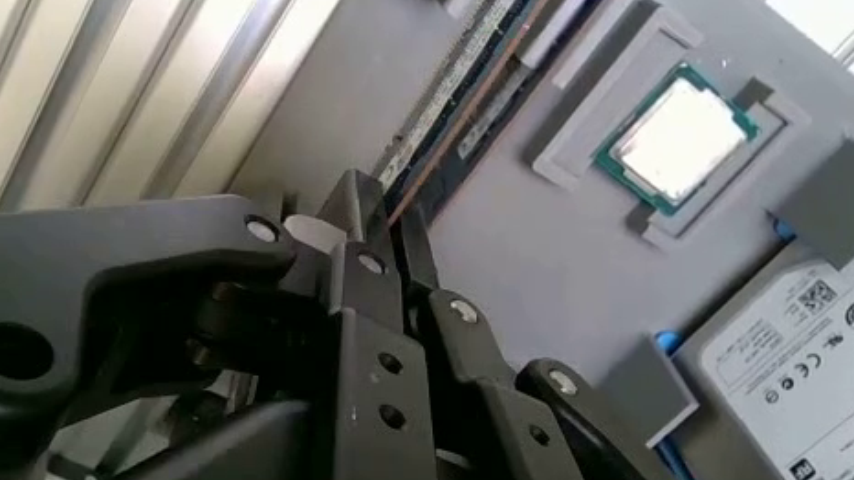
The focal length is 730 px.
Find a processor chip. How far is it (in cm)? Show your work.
Pixel: (684, 129)
Endpoints: (631, 187), (721, 96)
Size in pixels = √((721 − 631)² + (187 − 96)²) = 128 px
Physical size ≈ 3.6 cm
Depth = focal length × physical size / size in pixels = 730 × 3.6 / 128 = 20.5 cm
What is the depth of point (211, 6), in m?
0.209
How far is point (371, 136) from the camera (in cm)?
22.6
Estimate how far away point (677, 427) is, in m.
0.251
